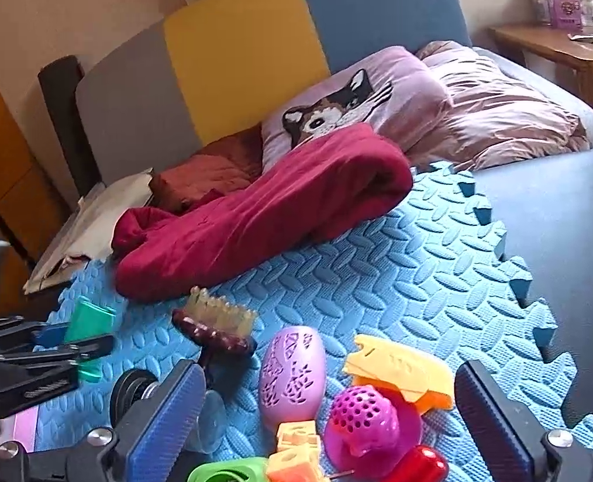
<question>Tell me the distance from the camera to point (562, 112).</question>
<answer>379 mm</answer>
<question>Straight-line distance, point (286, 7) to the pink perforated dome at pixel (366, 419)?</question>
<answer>892 mm</answer>
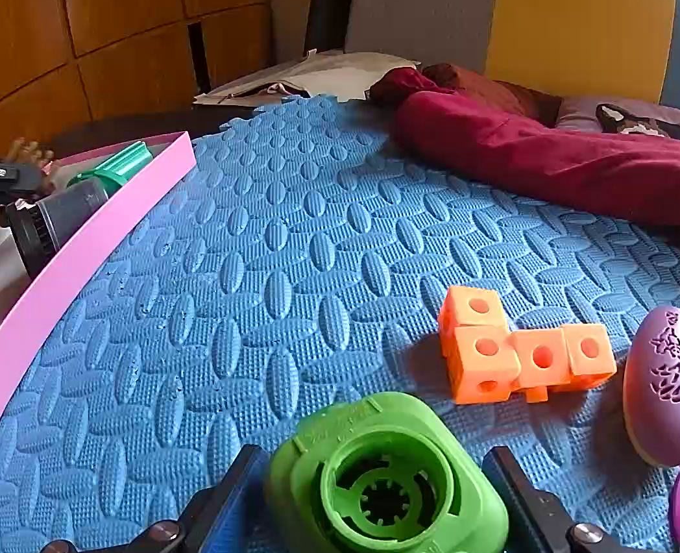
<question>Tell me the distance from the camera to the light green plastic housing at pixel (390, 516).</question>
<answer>75 mm</answer>
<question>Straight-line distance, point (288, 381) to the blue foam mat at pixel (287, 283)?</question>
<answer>55 mm</answer>
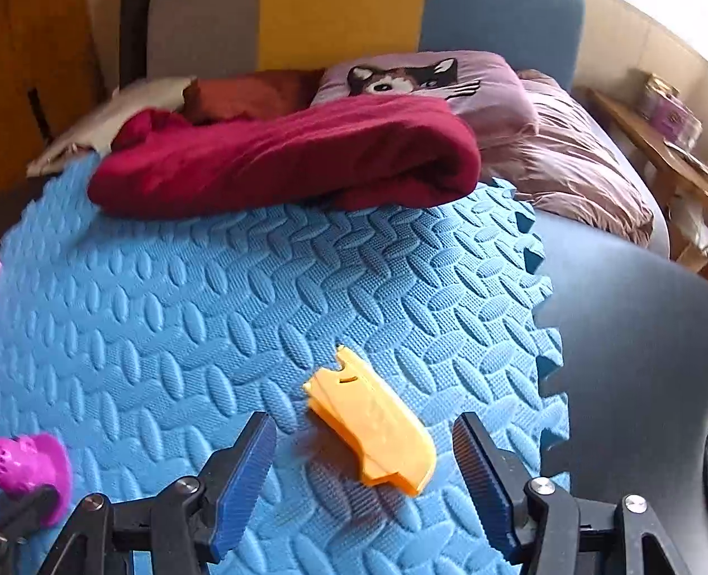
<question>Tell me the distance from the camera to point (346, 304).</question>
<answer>197 mm</answer>
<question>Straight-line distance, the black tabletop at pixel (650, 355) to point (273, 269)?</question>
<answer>289 mm</answer>
